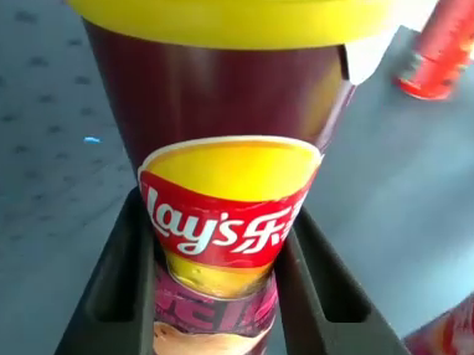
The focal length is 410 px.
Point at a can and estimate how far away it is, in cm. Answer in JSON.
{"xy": [470, 3], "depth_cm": 37.8}
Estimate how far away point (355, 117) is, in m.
0.444
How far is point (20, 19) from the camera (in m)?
0.217
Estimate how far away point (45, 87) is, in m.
0.252
